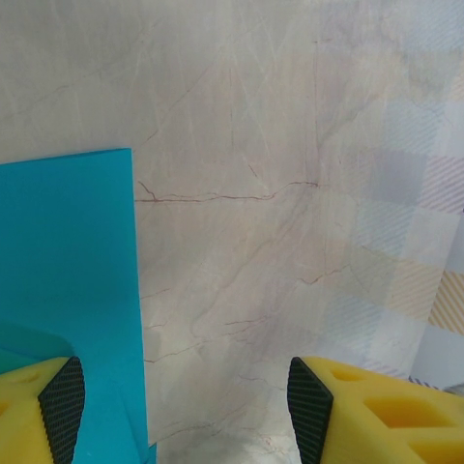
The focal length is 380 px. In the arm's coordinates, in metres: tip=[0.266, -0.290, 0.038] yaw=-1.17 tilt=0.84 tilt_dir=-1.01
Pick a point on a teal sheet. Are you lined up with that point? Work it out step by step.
Teal sheet: at (7, 261)
Where the gripper would land, going straight down: (128, 343)
Gap right in the image ≈ -0.029 m
Gap up in the image ≈ 0.035 m
Image right, in the arm's axes = (cos(yaw), sin(yaw)) = (cos(-1.17), sin(-1.17)) = (0.390, -0.921)
Image up, in the arm's axes = (-sin(yaw), cos(yaw)) = (0.921, 0.390)
Move = gap right × image right + gap up × image up = -0.029 × (0.390, -0.921) + 0.035 × (0.921, 0.390) = (0.021, 0.040) m
Target = tip + move = (0.266, -0.290) + (0.021, 0.040) = (0.287, -0.250) m
Length of the move = √(0.021² + 0.040²) = 0.045 m
Lined up (within 0.02 m)? 0.045 ≥ 0.02, so no
